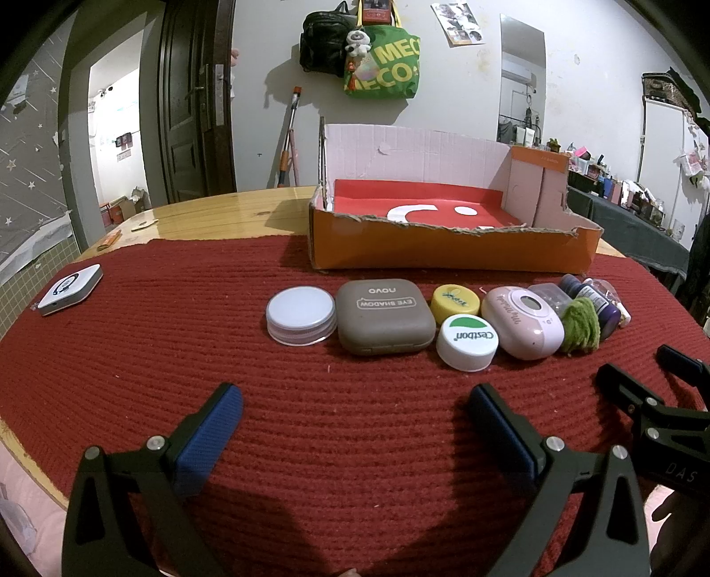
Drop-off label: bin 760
1. In this picture, how far from the camera is the white Cestbon jar at (466, 341), in centimetres? Digits only.
12.1
2. From this vantage point, how far off is the brown eye-shadow case at (383, 315), in centimetres? Digits only.
13.0
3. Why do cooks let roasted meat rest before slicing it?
Resting helps the meat hold on to its juices when it is cut.
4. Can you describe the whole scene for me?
Small cases, lids and bottles are lined up on a red ribbed cloth covering a round wooden table, with the gripper's dark fingers in the foreground. Behind them is an open box with a red inside. Further back are a pale wall with hanging bags, a mirror, a dark door and a cluttered side table.
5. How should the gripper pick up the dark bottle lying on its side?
Gently, around its middle
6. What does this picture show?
A gripper reaches over a table with a dark red cloth, where a row of small containers sits in front of an open cardboard box.
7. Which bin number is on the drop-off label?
The drop-off label says bin 760.
